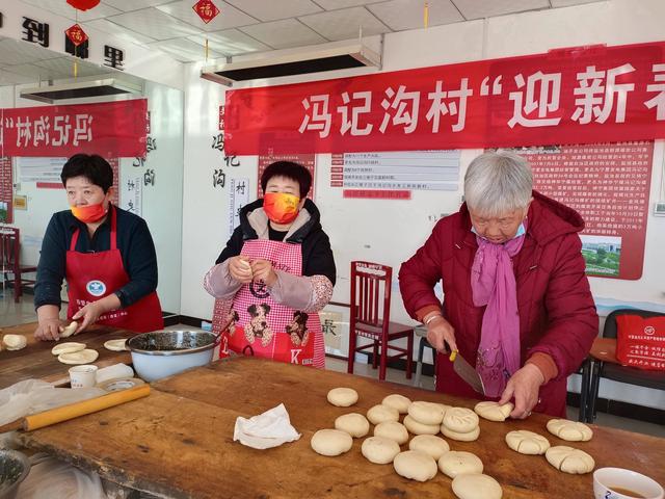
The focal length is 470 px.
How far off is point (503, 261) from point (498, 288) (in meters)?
0.09

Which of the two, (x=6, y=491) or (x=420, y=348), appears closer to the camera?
(x=6, y=491)

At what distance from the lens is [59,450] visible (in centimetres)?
107

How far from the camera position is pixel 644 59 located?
11.4 feet

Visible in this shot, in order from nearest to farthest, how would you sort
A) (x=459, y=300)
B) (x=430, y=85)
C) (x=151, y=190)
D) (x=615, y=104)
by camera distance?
(x=459, y=300)
(x=615, y=104)
(x=430, y=85)
(x=151, y=190)

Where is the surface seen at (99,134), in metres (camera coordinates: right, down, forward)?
(-2.47, -1.21, 4.93)

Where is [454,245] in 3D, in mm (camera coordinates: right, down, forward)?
(457, -14, 1742)

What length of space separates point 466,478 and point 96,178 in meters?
1.98

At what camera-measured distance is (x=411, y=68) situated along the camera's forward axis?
4.39 m

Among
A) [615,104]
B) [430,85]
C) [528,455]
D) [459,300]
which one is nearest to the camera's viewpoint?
[528,455]

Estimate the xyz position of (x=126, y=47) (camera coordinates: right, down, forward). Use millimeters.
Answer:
(-2224, -2179, 5020)

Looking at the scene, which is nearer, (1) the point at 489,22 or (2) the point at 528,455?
(2) the point at 528,455

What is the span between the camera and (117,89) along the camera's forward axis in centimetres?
493

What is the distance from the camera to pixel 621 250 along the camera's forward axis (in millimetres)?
3654

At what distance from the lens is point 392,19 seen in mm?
4152

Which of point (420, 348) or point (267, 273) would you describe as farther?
point (420, 348)

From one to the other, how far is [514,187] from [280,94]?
4.16 metres

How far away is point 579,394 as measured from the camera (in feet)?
12.8

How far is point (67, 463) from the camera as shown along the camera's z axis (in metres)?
1.11

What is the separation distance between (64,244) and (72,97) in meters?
3.00

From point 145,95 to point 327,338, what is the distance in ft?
11.6

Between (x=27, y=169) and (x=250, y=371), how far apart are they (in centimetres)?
390

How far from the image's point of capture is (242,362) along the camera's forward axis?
1759mm
